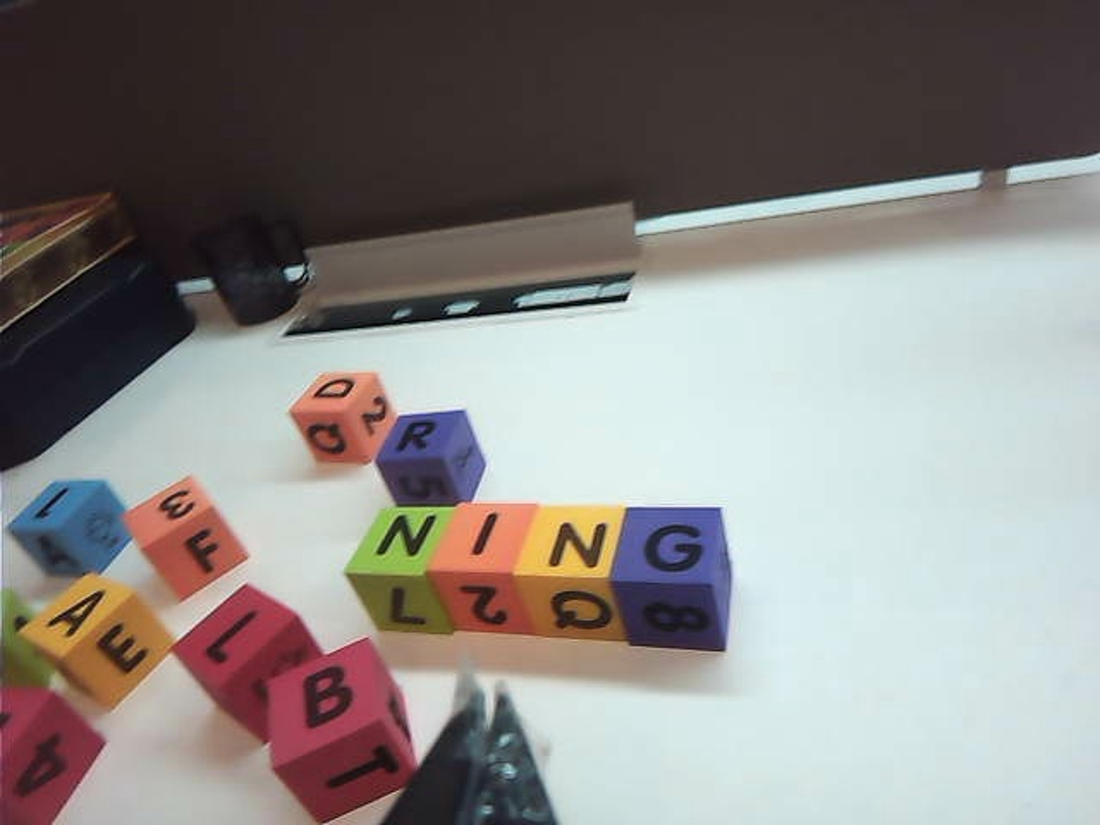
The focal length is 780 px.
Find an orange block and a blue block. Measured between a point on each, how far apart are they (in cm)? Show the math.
Orange block: at (341, 415), depth ≈ 57.1 cm
Blue block: at (67, 525), depth ≈ 54.1 cm
Offset across the image ≈ 19.4 cm
Depth offset = 57.1 - 54.1 = 3.0 cm
Straight-line distance = √(offset across the image² + depth offset²) = √(19.4² + 3.0²) = 19.6 cm
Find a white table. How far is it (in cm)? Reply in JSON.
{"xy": [894, 432], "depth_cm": 48.3}
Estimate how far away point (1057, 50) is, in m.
0.62
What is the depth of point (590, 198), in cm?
77.5
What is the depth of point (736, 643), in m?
0.39
